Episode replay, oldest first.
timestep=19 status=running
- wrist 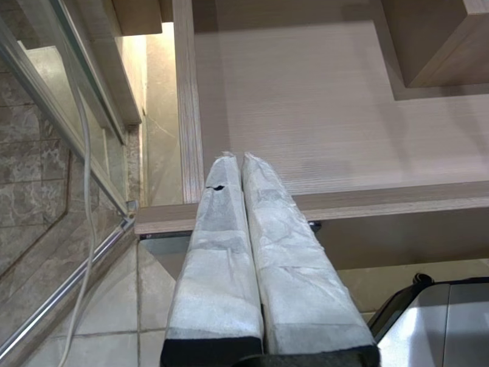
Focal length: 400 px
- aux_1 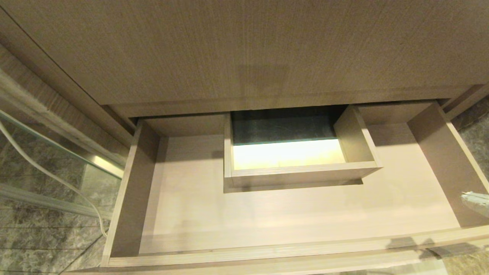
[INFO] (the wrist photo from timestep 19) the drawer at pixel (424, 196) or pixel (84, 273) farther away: Pixel (84, 273).
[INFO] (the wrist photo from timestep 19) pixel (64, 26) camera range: 39.9 centimeters.
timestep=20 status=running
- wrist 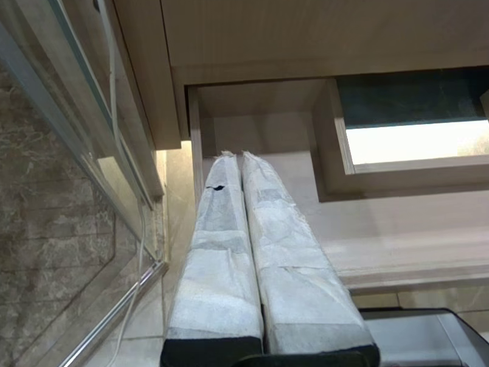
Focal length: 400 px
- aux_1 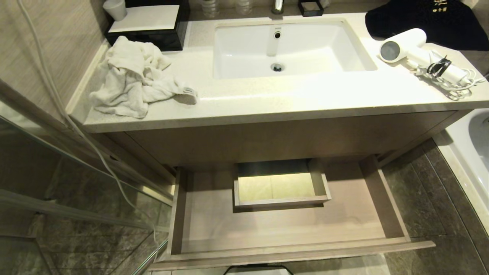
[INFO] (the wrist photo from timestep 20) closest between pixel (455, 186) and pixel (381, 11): Pixel (381, 11).
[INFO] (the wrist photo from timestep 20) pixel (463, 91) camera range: 97.0 centimeters.
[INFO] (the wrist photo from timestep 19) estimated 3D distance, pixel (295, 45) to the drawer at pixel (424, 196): 33.8 centimeters.
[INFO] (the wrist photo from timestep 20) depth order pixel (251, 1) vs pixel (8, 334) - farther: Pixel (8, 334).
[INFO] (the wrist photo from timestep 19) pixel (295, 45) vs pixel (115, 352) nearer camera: Pixel (295, 45).
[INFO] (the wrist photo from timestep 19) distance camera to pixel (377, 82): 49.4 centimeters.
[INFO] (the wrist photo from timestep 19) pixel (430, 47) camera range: 43.9 centimeters.
